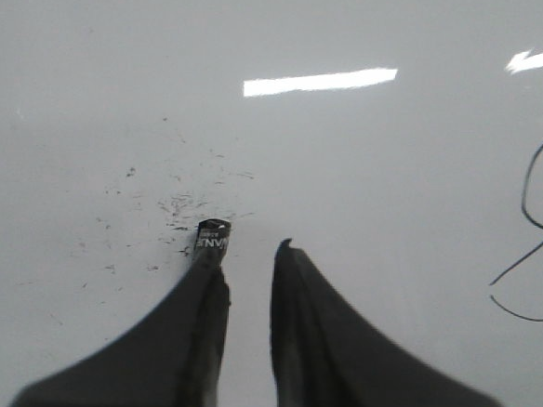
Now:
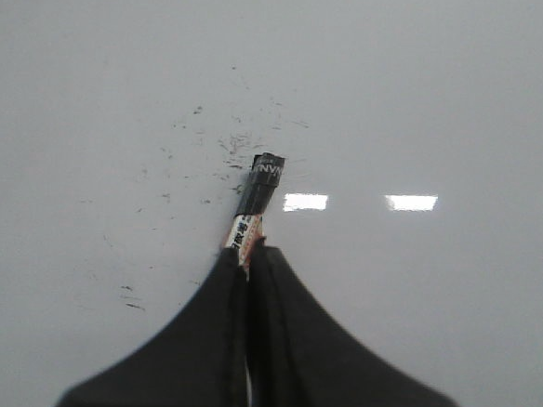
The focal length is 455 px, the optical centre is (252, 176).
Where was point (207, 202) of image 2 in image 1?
[155, 268]
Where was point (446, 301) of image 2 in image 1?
[397, 333]
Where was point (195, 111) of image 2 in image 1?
[128, 173]
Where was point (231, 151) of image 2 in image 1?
[173, 213]
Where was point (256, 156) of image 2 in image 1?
[200, 223]
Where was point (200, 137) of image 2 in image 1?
[138, 202]
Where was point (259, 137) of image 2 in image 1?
[202, 194]
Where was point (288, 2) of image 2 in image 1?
[219, 34]
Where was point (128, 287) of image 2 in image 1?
hidden
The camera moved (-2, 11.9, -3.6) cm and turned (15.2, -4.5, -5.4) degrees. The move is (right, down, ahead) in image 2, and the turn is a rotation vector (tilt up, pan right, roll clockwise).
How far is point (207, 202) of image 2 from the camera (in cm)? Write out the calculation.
In image 1: (155, 268)
Lens distortion: small
Corrected for the turn = (155, 268) rotated by (-15.2, 4.5, 5.4) degrees = (170, 392)
Parallax in y = 392 - 202 = 190 px
Pixels from centre = 392 - 176 = 216 px
Depth = (focal length · move down - pixels from centre · move ahead) / parallax = (455 · 11.9 - 216 · (-3.6)) / 190 = (5414.5 - (-777.6)) / 190 = 6192.1 / 190 = 32.6 cm
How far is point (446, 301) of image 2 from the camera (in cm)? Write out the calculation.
In image 1: (397, 333)
Lens distortion: small
Corrected for the turn = (397, 333) rotated by (-15.2, 4.5, 5.4) degrees = (438, 512)
Parallax in y = 512 - 301 = 211 px
Pixels from centre = 512 - 176 = 336 px
Depth = (focal length · move down - pixels from centre · move ahead) / parallax = (455 · 11.9 - 336 · (-3.6)) / 211 = (5414.5 - (-1209.6)) / 211 = 6624.1 / 211 = 31.4 cm
